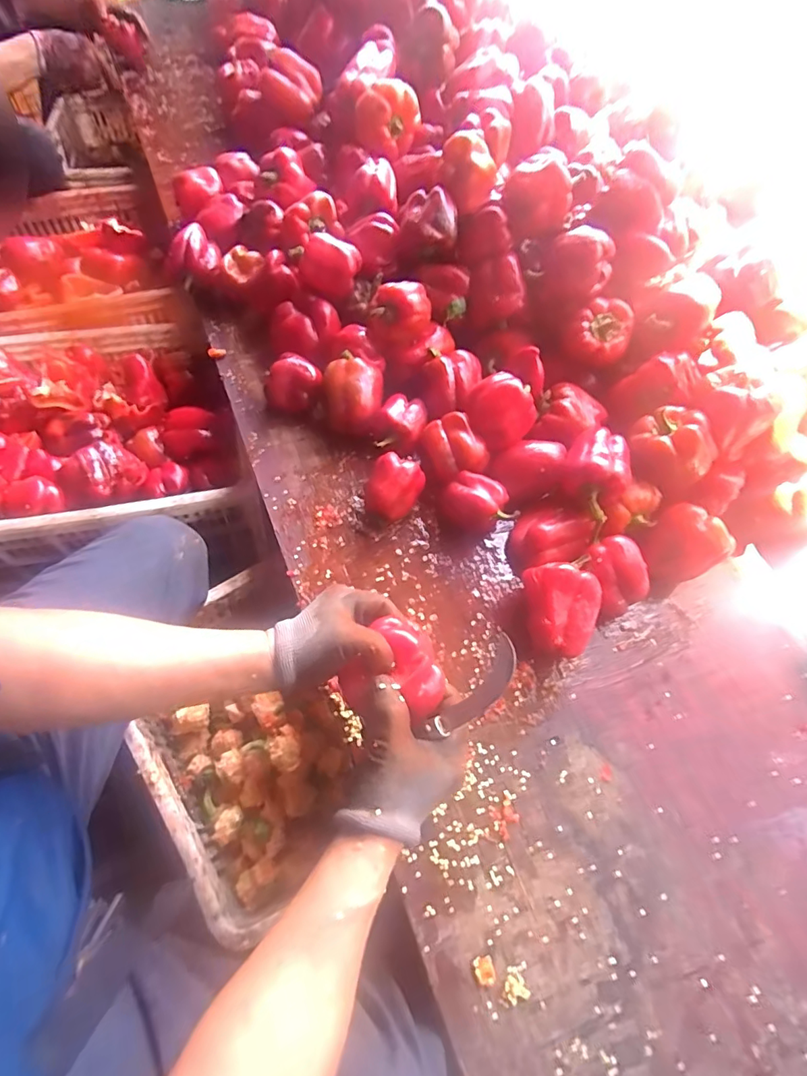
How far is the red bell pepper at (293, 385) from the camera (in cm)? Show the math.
Endpoints: (293, 354), (293, 416)
Physical size ≈ 8.7 cm
Size in the image = 416 - 354 = 62 px
Focal length ≈ 490 px
Depth = focal length · physical size / size in the image = 490 · 8.7 / 62 = 68.8 cm
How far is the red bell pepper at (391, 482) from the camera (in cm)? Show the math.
Endpoints: (409, 457), (381, 521)
Physical size ≈ 8.6 cm
Size in the image = √((409 - 381)² + (521 - 457)²) = 70 px
Depth = focal length · physical size / size in the image = 490 · 8.6 / 70 = 60.2 cm
